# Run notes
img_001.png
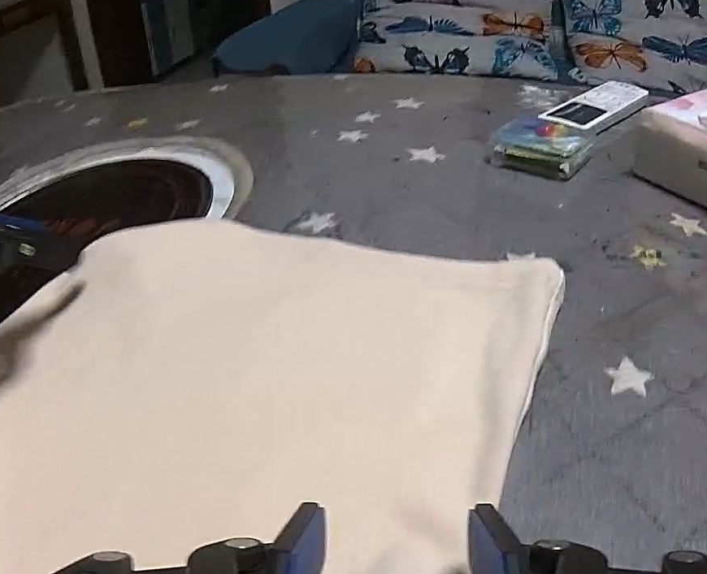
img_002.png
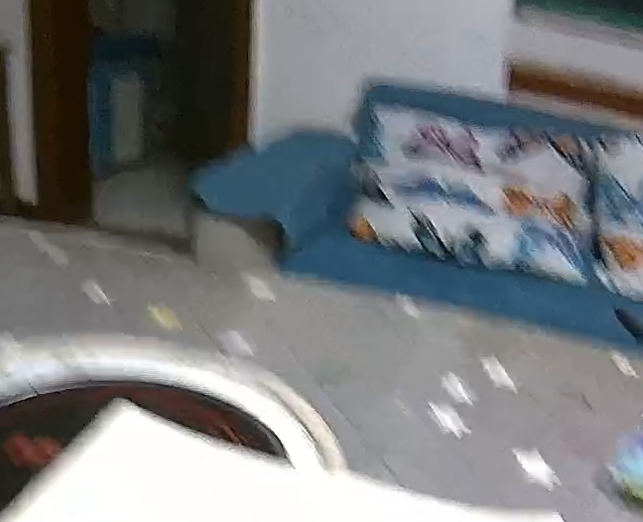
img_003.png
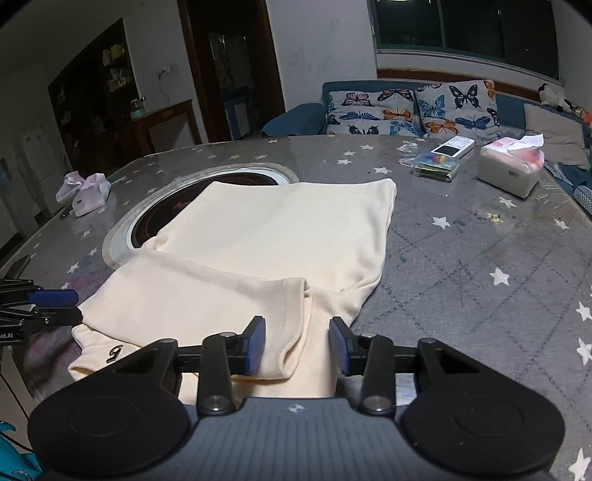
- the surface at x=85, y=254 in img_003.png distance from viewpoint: 0.343 metres
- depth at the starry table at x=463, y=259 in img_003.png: 0.218 metres
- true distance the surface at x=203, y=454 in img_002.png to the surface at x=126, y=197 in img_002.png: 2.921 metres
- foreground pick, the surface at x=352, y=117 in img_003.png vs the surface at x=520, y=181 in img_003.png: The surface at x=520, y=181 in img_003.png
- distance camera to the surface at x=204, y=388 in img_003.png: 0.060 metres
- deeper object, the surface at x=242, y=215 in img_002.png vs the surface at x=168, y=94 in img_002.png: The surface at x=168, y=94 in img_002.png
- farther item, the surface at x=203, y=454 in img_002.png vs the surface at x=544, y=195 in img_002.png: The surface at x=544, y=195 in img_002.png
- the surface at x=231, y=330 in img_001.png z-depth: 0.279 metres
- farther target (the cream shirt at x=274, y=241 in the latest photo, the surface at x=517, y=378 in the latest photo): The cream shirt at x=274, y=241 in the latest photo
